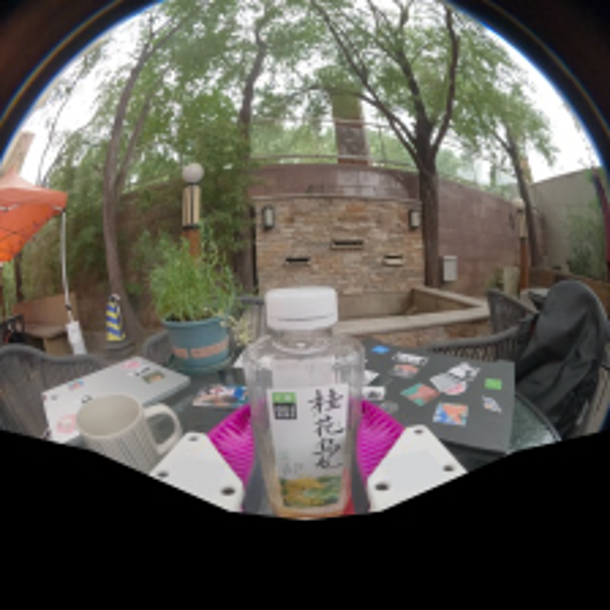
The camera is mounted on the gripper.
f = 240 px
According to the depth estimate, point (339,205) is 3.12 metres from the camera.
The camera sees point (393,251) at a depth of 3.31 metres.
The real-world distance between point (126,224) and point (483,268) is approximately 6.23 metres.
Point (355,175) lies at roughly 3.18 metres from the camera.
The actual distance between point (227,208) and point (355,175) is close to 1.97 metres.
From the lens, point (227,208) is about 2.53 metres away.
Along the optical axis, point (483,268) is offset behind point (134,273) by 0.92 metres.
